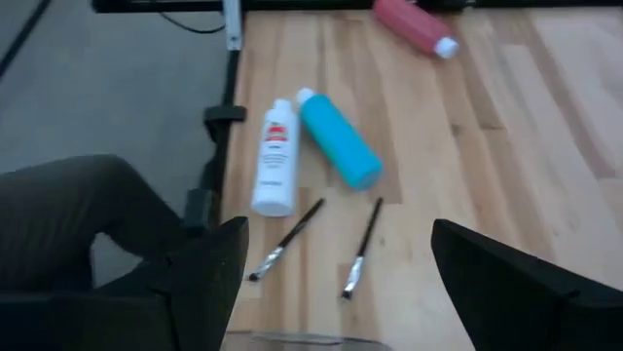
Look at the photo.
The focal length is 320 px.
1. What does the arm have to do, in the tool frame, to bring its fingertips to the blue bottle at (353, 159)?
0.040 meters right / 0.059 meters down / 0.272 meters forward
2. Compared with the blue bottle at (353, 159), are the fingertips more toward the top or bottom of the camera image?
bottom
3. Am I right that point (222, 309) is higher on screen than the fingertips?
no
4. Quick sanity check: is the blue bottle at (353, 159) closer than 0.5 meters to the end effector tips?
yes
